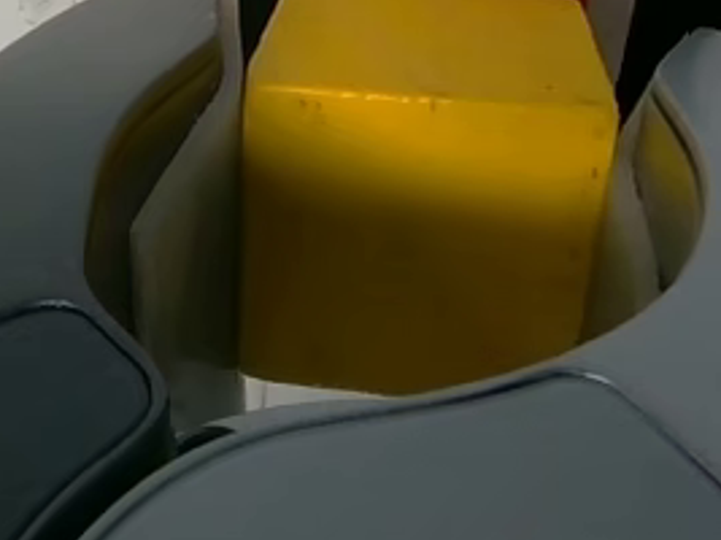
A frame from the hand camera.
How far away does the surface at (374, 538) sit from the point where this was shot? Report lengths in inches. 2.4
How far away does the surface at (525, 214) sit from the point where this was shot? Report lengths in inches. 4.3
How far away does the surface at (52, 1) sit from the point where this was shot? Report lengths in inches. 8.5
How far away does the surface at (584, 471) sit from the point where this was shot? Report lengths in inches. 2.6
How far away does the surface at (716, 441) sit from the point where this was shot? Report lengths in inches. 2.6
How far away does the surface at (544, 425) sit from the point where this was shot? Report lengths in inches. 2.7
